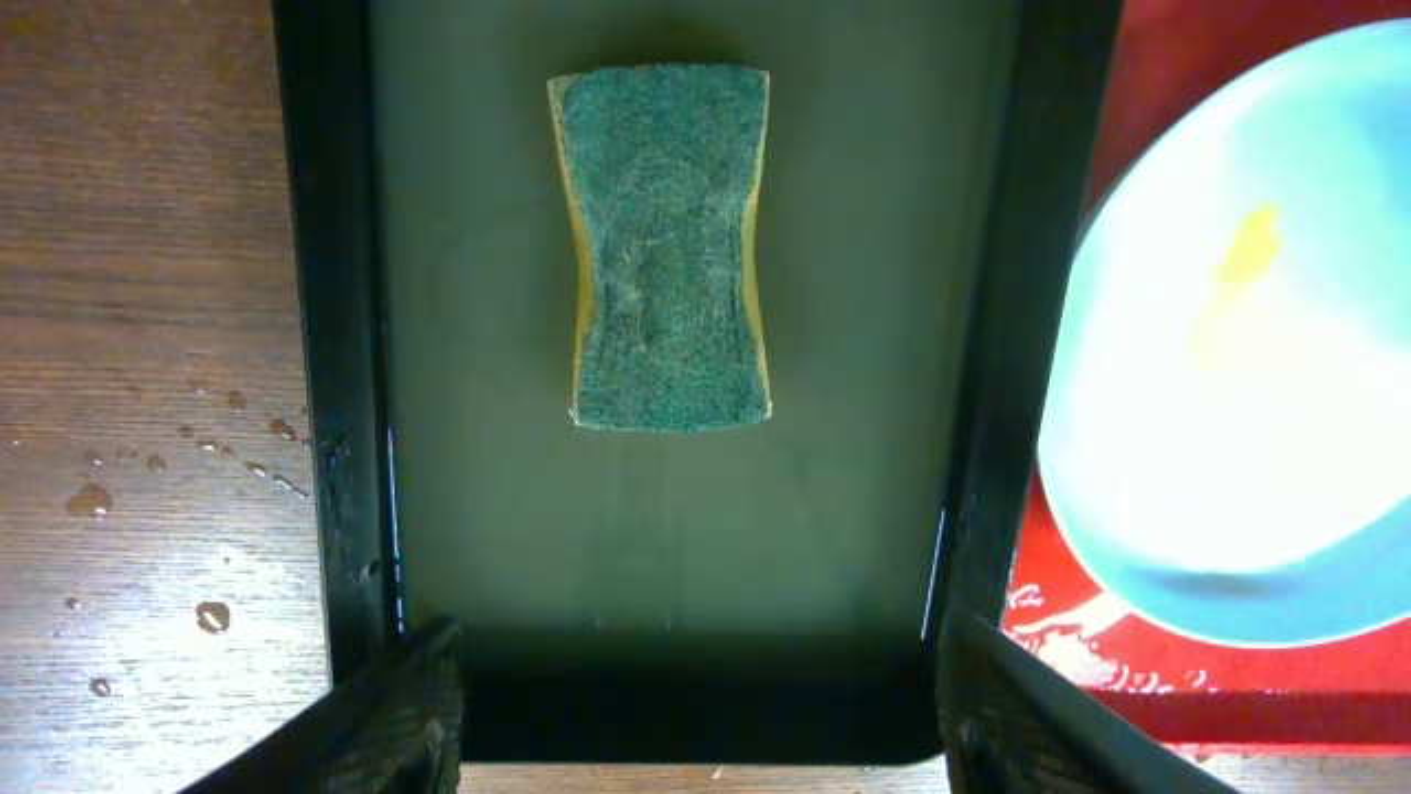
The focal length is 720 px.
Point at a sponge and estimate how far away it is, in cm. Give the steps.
Position in the image: (658, 124)
Opposite edges: (659, 67), (661, 428)
Size in the image = √((661 − 659)² + (428 − 67)²) = 361 px
True size ≈ 9.1 cm
Depth = focal length × true size ÷ size in the image = 720 × 9.1 ÷ 361 = 18.1 cm
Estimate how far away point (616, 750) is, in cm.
21.3
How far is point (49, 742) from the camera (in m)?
0.241
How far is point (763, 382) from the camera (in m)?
0.200
